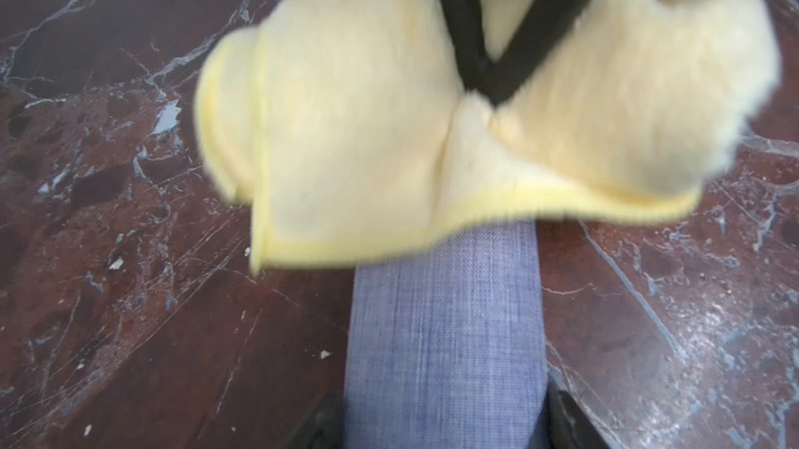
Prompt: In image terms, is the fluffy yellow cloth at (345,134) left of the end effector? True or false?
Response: true

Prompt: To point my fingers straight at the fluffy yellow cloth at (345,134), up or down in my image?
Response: up

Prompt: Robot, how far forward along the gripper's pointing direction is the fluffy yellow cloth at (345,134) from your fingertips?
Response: roughly 4.5 centimeters

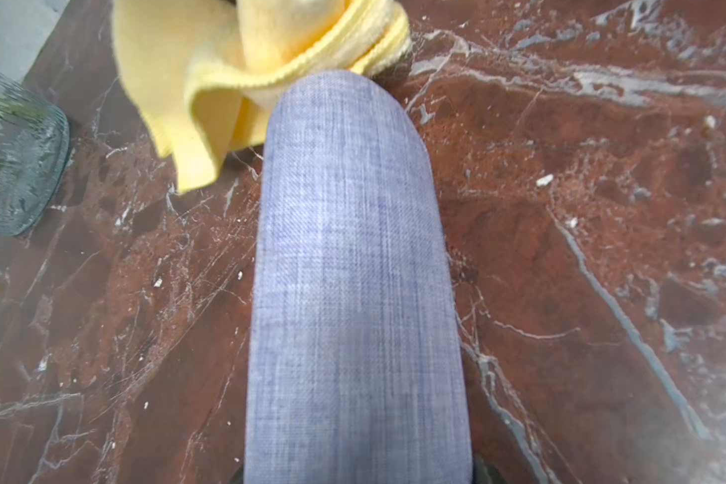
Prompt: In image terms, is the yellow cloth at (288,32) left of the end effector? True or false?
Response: true

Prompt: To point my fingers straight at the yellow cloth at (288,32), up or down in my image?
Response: up

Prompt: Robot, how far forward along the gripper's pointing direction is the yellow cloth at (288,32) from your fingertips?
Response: roughly 8.6 centimeters

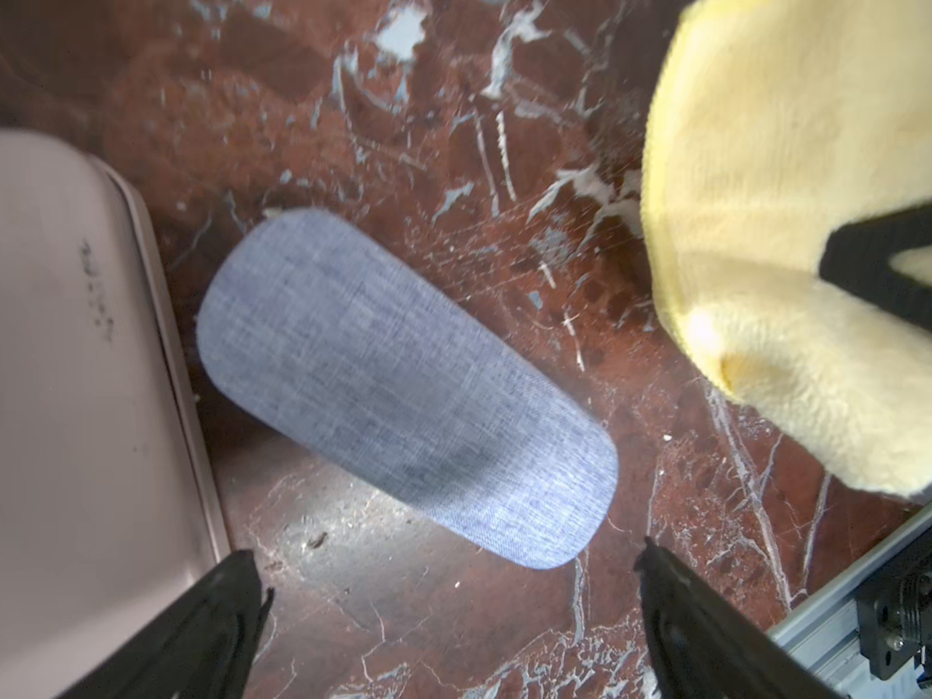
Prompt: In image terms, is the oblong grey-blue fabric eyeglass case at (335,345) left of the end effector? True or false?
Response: true

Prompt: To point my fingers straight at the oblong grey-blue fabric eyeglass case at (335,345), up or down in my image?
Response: up

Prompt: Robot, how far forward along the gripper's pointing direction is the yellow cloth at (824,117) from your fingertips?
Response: roughly 6.9 centimeters

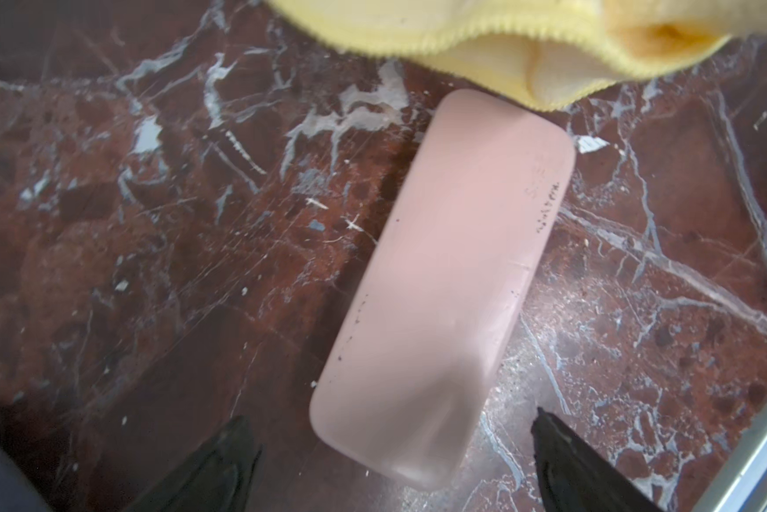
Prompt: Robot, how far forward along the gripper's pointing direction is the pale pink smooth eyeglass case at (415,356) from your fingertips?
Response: roughly 3.3 centimeters

